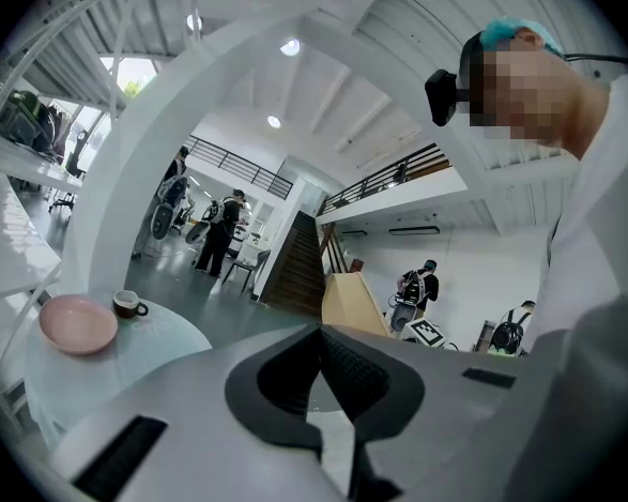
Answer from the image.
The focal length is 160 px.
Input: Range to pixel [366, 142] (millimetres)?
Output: approximately 5096 mm
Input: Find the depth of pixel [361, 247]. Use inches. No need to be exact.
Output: approximately 176 in
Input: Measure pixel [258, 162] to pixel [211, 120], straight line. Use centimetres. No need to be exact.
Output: approximately 262 cm
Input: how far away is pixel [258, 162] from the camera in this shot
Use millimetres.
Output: approximately 5312 mm
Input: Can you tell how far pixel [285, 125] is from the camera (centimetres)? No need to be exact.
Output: approximately 523 cm
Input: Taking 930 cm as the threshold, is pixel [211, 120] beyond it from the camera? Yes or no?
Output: no
